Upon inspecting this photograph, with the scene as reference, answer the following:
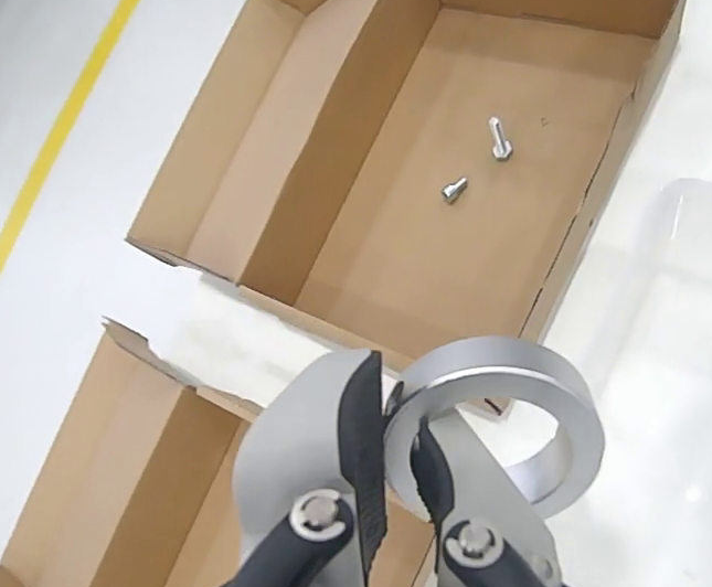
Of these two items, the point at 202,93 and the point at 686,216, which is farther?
the point at 202,93

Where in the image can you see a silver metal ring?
(497, 415)

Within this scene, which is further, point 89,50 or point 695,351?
point 89,50

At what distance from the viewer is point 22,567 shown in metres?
0.56

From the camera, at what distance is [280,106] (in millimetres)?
553

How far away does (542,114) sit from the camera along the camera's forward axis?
0.44 metres

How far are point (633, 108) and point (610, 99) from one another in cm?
5.8

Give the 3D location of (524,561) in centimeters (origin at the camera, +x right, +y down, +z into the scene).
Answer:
(2.7, 4.3, 7.7)

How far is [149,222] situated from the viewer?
0.60 metres

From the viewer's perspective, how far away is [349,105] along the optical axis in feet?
1.52

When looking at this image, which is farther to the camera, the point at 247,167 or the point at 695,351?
the point at 247,167

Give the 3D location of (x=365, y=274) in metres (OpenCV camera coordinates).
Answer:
(0.009, -0.015, 0.450)

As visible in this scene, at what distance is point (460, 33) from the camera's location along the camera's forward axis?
0.50 meters

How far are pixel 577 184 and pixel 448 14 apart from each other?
0.21 m

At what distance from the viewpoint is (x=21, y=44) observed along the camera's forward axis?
226.1 centimetres

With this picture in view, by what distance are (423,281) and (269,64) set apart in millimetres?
344

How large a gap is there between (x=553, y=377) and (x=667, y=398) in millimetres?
278

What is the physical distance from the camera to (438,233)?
1.434 feet
